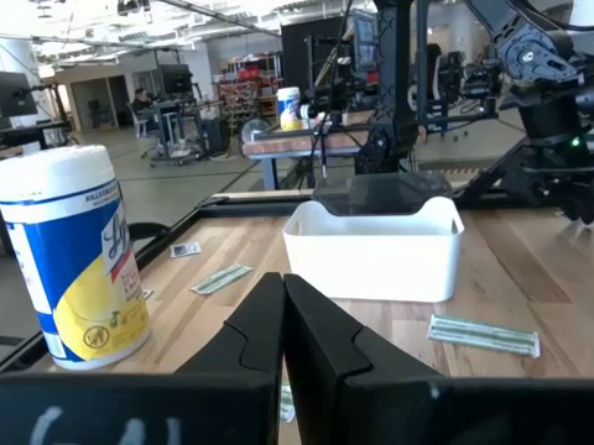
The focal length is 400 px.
**Question:** How long does the canister at pixel (76, 252) measure from end to end (m)? Roughly is fine.
**Answer:** That's around 0.21 metres.

**Question:** Depth reading at the canister at pixel (76, 252) (m)? Roughly is fine.
**Answer:** The depth is 0.35 metres.

